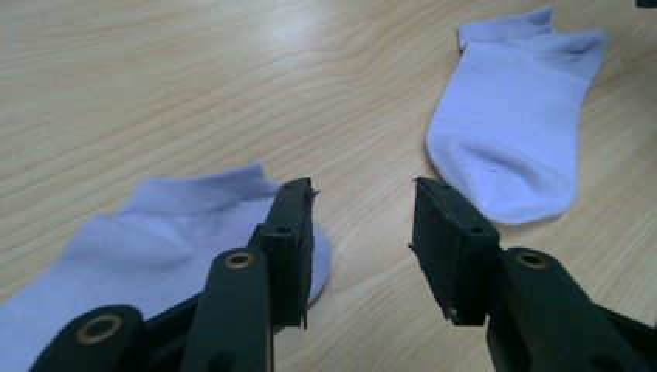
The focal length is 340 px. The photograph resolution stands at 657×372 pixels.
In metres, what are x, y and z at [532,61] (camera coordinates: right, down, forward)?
(0.140, -0.085, 0.227)

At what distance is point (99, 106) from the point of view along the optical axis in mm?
182

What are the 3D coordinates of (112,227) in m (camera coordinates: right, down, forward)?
(-0.087, 0.017, 0.136)

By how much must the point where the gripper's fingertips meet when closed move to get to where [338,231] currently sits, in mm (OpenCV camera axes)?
(-5, 15, 43)

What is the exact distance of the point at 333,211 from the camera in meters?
0.161

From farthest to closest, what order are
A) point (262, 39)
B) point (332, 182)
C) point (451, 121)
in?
point (262, 39), point (451, 121), point (332, 182)

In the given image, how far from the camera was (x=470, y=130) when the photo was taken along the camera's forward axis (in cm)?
19.0

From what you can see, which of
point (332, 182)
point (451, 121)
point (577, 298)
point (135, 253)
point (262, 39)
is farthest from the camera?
point (262, 39)

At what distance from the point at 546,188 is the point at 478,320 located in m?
0.127

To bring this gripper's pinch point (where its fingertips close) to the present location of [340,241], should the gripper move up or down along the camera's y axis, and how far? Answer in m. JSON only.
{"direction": "down", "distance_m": 0.019}

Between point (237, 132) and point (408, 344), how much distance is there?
13.1 centimetres

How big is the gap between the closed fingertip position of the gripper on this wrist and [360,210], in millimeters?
51

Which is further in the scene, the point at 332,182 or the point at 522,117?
the point at 522,117

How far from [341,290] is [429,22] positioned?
0.205 metres

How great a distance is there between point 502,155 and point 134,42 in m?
0.231

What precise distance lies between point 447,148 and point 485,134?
1.17 inches

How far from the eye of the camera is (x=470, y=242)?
0.071 metres

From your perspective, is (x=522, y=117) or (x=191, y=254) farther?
(x=522, y=117)

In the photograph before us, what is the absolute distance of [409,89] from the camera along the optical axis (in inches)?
8.15

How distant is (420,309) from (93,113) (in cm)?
19.2

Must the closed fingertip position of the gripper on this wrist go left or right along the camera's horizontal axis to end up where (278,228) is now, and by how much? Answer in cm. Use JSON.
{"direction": "left", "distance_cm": 2.2}

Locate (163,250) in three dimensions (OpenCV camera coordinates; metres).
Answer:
(-0.068, 0.027, 0.138)

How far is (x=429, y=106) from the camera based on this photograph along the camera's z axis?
201 millimetres

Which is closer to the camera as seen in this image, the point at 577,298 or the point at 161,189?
the point at 577,298

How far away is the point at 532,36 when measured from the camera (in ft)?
0.785

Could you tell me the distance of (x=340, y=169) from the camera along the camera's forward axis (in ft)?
0.569

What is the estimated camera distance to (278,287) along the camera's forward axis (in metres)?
0.075
